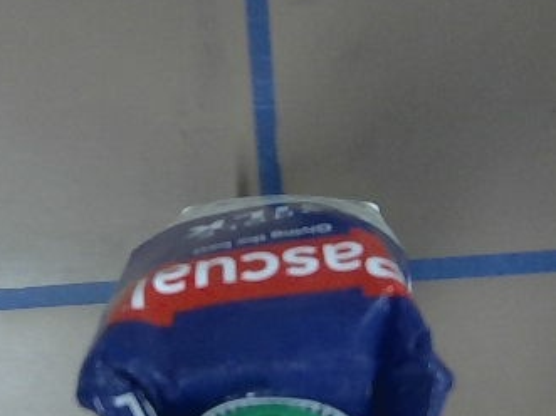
The image puts the surface at (146, 302) at a depth of 132 mm.
The surface at (113, 312) appears at a camera distance of 134 mm.
Of the pair the surface at (5, 376) and the surface at (98, 351), the one farther out is the surface at (5, 376).
Along the camera's viewing axis, the surface at (78, 71) is 336 mm out.
Along the camera's viewing axis, the surface at (39, 296) is 345 mm out.
The camera is separated from the surface at (494, 116) by 348 mm.
Measured point to point, the surface at (39, 296) and the surface at (98, 351) are 233 mm apart.
